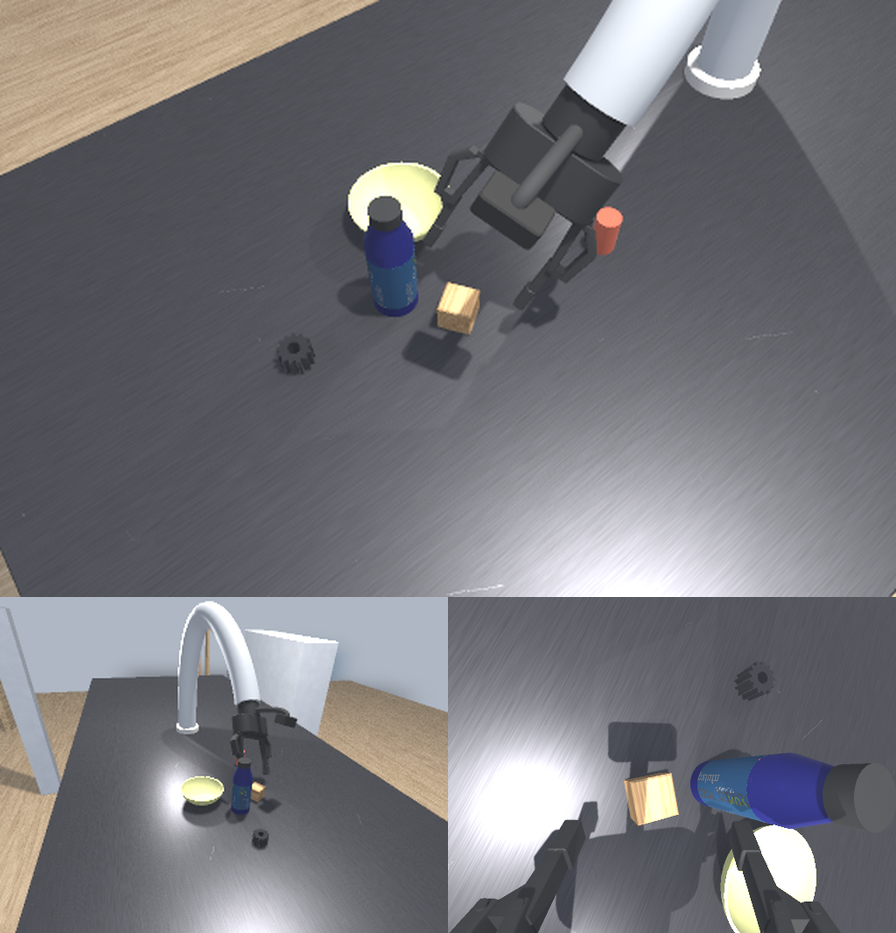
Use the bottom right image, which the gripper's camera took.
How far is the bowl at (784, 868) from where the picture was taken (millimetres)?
About 242 mm.

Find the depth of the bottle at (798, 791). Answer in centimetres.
About 11.3 cm.

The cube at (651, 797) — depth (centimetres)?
About 16.8 cm.

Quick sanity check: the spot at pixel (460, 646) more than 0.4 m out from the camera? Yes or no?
No.

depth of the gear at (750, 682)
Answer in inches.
About 8.7 in.

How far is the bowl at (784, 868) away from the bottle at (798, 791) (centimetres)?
About 17.4 cm.

